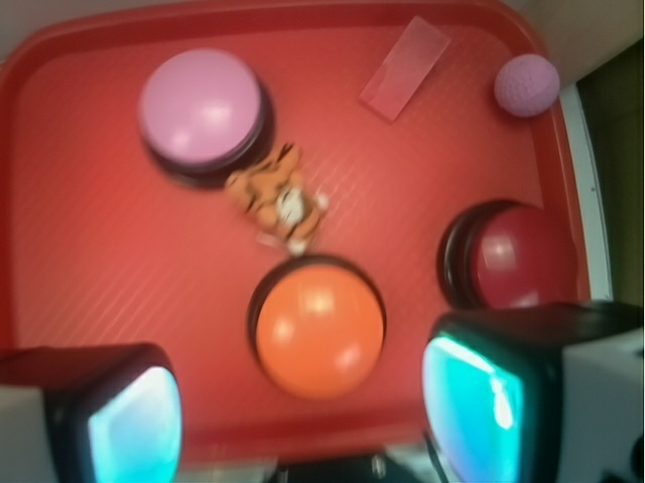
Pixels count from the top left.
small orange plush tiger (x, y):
(x=275, y=195)
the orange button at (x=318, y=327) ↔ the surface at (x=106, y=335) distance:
137 mm.
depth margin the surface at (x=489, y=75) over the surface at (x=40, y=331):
35 mm.
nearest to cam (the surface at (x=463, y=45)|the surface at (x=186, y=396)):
The surface at (x=186, y=396).
